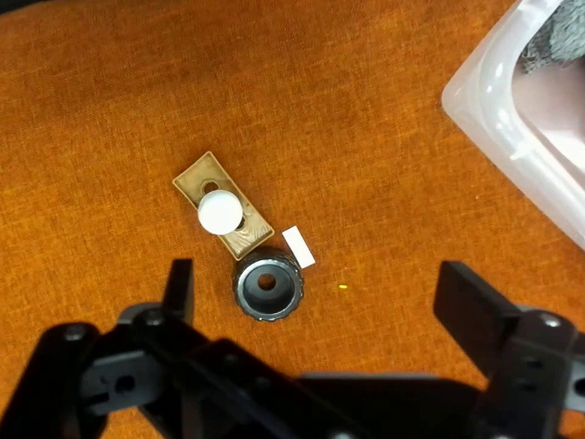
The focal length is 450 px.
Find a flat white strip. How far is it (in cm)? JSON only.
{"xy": [298, 247], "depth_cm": 39.6}
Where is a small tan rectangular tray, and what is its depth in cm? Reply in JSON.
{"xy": [249, 234], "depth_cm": 38.8}
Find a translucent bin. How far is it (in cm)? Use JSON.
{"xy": [533, 158], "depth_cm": 24.7}
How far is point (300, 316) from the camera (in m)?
0.410
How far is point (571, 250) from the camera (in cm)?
39.5
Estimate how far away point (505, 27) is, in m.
0.247
